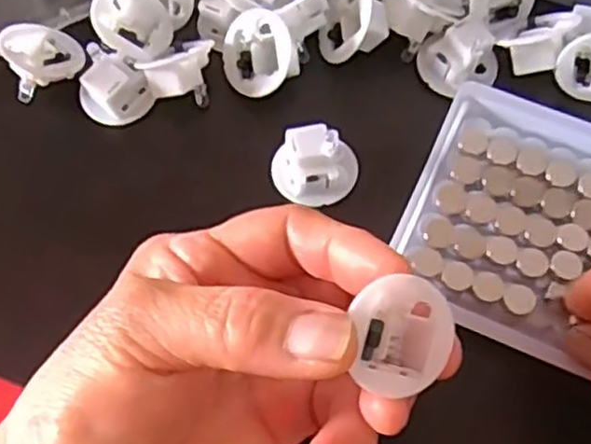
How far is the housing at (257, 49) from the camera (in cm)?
29.4
